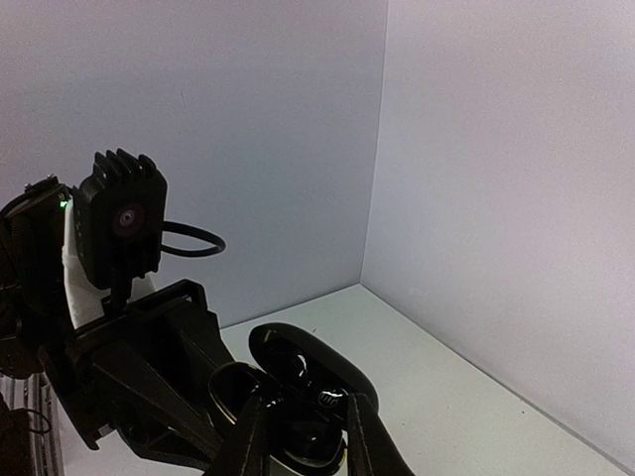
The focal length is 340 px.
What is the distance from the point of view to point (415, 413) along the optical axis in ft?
1.586

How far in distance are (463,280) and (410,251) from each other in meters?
0.138

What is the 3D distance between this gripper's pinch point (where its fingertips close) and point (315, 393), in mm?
15

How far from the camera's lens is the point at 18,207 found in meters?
0.155

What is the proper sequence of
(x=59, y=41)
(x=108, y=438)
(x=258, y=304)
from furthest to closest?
1. (x=258, y=304)
2. (x=108, y=438)
3. (x=59, y=41)

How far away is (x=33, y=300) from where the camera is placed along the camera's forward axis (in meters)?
0.167

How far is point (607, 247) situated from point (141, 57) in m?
0.716

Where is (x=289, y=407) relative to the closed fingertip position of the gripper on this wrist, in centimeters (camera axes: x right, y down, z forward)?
(-0.6, 0.3, 0.9)

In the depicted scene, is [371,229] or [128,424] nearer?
[128,424]

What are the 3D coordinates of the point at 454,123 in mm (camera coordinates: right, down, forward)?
(254, -203, 542)

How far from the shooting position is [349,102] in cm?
62.8

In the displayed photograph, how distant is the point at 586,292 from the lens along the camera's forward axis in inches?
15.61

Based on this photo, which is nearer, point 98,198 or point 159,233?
point 98,198

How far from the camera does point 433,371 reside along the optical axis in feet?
1.872

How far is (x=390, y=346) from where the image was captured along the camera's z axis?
0.632m

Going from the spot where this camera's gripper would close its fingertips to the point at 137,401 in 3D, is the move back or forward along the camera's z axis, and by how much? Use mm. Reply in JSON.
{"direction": "forward", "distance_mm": 21}

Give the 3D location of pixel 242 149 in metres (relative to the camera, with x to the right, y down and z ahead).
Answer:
(-0.112, -0.148, 0.544)

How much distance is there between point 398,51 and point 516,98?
10.59 inches

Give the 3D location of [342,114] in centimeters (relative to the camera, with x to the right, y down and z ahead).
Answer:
(6.3, -24.1, 63.1)

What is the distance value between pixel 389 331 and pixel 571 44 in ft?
2.030

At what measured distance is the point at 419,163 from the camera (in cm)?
63.2

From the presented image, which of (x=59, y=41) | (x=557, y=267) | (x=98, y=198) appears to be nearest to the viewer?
(x=98, y=198)

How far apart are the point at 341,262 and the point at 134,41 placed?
2.012 feet

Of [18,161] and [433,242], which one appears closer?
[18,161]

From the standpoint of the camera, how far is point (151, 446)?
0.429 ft

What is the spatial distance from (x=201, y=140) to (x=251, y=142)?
8.7 cm

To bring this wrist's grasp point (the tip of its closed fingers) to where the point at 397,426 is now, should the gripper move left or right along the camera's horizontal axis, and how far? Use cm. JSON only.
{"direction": "right", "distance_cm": 13.4}
